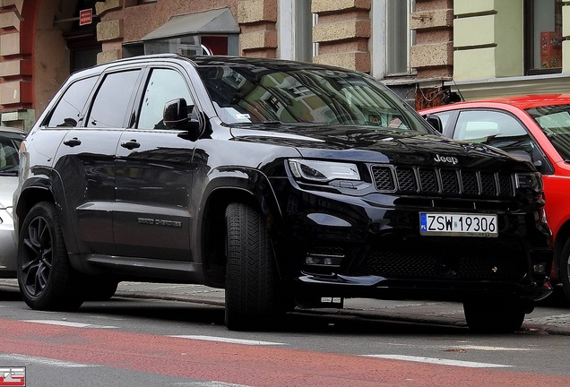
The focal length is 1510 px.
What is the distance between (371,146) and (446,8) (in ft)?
39.8

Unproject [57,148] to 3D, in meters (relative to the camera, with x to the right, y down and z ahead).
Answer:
(-1.69, -0.34, 11.19)

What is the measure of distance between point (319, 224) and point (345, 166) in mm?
372

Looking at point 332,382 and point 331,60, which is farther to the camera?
point 331,60

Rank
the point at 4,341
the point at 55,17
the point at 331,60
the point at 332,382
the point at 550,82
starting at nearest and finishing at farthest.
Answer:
the point at 332,382 → the point at 4,341 → the point at 550,82 → the point at 331,60 → the point at 55,17

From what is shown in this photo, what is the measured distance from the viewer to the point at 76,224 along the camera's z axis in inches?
427

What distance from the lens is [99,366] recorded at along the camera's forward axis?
289 inches

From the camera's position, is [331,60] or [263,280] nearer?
[263,280]

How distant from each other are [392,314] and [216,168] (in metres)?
2.49

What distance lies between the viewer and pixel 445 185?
8953 mm

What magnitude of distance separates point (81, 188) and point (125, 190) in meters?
0.68

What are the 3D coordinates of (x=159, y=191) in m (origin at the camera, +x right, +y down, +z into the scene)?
(-0.82, -0.01, 9.88)

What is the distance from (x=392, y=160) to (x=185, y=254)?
1.65m

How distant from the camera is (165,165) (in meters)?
9.85

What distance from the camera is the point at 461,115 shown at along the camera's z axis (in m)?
12.3

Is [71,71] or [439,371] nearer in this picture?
[439,371]

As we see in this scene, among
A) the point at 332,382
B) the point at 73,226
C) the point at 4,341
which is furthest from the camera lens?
the point at 73,226

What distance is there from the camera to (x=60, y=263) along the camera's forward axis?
11.1 meters

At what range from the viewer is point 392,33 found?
22.2 m

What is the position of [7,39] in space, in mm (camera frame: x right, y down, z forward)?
(-5685, -3150, 30906)

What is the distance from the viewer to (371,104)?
10398mm

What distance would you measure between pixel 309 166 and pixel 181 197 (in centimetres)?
119

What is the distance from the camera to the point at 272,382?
262 inches
